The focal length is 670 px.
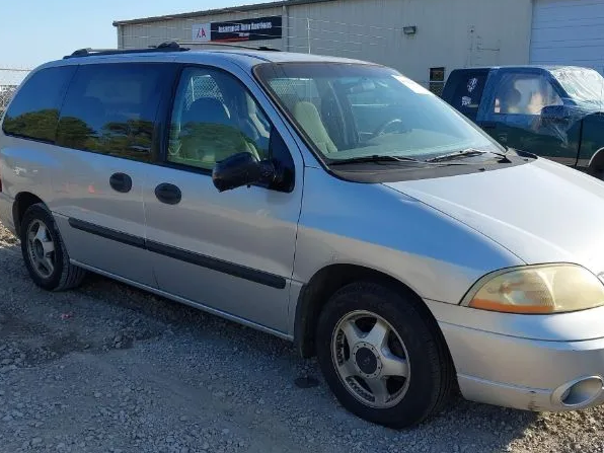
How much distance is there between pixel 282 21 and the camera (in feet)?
83.8

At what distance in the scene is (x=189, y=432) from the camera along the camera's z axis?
328 centimetres

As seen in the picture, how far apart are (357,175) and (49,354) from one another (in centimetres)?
233

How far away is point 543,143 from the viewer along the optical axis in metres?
8.43

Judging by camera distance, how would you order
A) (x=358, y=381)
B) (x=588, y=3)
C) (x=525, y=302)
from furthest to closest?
1. (x=588, y=3)
2. (x=358, y=381)
3. (x=525, y=302)

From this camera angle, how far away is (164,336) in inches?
178

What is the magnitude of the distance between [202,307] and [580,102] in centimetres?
629

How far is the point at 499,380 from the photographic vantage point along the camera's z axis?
281 cm

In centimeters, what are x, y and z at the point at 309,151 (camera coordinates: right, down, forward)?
(4, -39, 347)

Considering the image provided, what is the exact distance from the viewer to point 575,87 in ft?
28.2

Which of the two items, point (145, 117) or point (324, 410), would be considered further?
point (145, 117)

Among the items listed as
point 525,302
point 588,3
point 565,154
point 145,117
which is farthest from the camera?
point 588,3

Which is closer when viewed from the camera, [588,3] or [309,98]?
[309,98]

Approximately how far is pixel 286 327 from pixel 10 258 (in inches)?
156

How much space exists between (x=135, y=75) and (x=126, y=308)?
5.69 ft

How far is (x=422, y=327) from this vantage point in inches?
116

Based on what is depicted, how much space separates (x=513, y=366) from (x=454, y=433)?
0.65 m

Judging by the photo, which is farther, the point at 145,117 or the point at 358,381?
the point at 145,117

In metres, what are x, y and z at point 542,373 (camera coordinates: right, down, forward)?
(0.99, 0.60, 2.70)

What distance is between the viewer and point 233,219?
145 inches

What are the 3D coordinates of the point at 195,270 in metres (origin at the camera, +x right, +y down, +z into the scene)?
(-0.63, 0.26, 4.01)

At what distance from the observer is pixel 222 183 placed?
3.36 meters

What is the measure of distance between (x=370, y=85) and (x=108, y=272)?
87.7 inches
